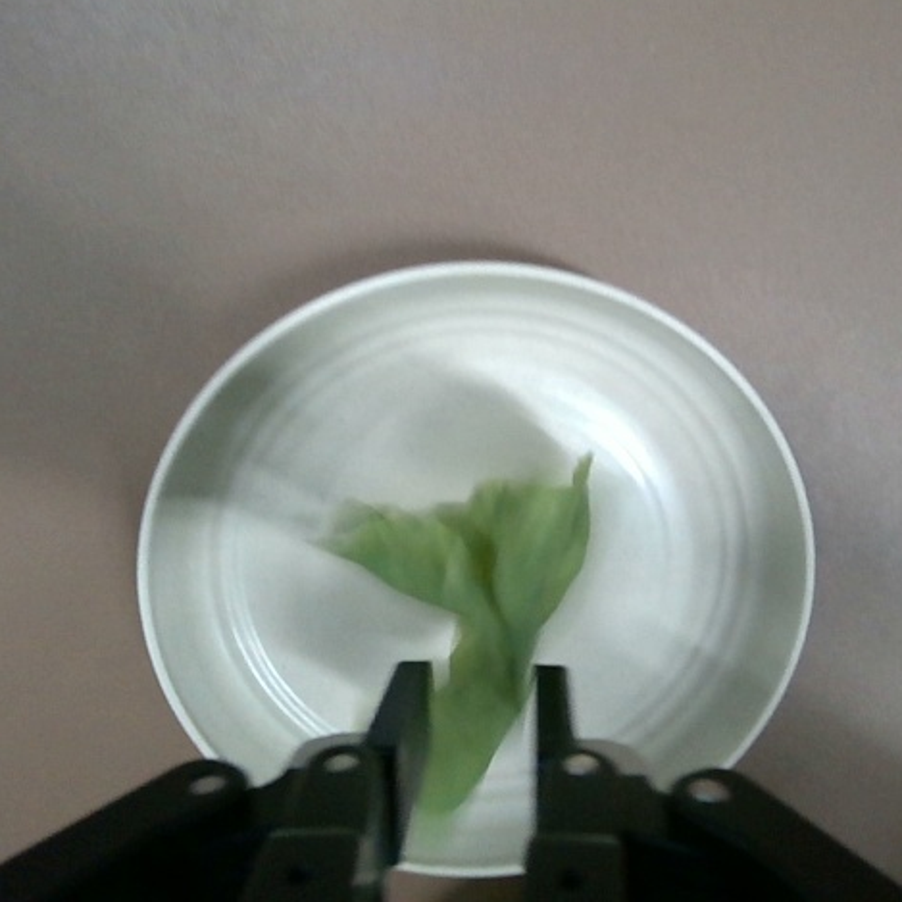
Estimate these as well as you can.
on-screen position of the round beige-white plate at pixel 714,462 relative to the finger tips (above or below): Above
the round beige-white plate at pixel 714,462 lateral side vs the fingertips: Right
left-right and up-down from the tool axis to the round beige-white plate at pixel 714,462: Right by 6.6 centimetres, up by 5.3 centimetres
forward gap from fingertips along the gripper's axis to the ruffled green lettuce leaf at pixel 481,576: 4.0 centimetres
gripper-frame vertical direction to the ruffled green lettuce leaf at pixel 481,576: Up
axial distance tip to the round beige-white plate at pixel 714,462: 6.2 centimetres
